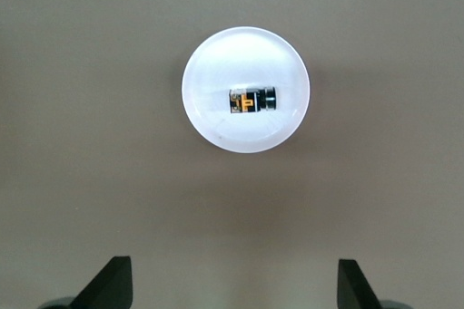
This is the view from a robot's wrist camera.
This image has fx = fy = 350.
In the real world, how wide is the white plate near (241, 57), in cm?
18.5 cm.

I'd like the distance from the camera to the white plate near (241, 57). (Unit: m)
0.508 m.

